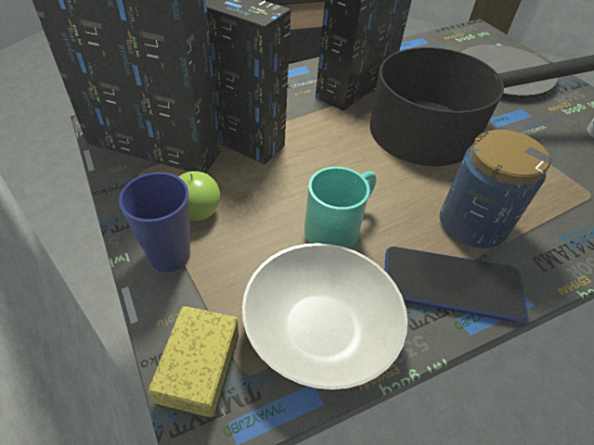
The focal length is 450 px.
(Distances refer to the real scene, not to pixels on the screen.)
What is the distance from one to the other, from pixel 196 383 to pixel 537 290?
0.398 meters

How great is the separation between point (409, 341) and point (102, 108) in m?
0.491

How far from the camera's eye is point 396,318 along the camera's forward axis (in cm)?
46.3

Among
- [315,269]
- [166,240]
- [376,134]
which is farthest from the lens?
[376,134]

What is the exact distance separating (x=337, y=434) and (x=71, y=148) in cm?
170.5

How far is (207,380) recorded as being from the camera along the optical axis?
401 millimetres

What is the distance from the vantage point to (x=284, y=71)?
57.9 cm

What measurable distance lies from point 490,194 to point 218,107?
0.367 m

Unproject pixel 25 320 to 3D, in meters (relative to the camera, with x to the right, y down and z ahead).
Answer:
(-0.391, 0.141, 0.614)

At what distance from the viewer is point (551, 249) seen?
57.9 centimetres

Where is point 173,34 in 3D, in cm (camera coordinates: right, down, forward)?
(-13.6, -20.5, 47.7)

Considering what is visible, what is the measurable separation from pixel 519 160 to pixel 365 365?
27.1 centimetres

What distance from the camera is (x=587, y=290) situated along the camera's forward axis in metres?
0.542

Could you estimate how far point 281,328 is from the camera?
0.476 m

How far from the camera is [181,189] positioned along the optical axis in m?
0.480

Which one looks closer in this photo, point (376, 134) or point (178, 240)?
point (178, 240)

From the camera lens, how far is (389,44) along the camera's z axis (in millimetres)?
751

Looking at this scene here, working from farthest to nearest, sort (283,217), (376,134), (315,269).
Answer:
(376,134)
(283,217)
(315,269)

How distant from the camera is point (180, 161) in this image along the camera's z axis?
623 mm

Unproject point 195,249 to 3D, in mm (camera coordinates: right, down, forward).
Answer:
(-126, 34, 543)

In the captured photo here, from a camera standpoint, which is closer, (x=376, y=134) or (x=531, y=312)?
(x=531, y=312)

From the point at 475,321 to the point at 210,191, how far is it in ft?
1.105
